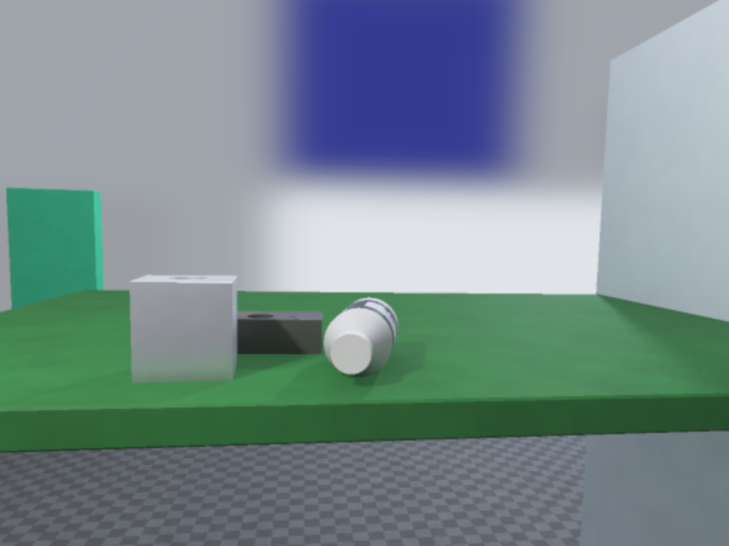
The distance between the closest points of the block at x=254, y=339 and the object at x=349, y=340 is 1.7cm.
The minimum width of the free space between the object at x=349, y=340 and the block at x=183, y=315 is 7.0cm.
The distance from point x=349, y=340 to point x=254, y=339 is 15.1cm.
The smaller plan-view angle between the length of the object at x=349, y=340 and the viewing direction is 7 degrees.
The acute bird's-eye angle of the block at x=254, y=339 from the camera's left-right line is 5 degrees.
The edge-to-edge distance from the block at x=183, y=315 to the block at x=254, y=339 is 3.4cm.
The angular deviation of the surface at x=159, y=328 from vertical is 0 degrees.
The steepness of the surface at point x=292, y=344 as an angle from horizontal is 90 degrees.
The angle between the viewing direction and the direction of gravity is 86 degrees.
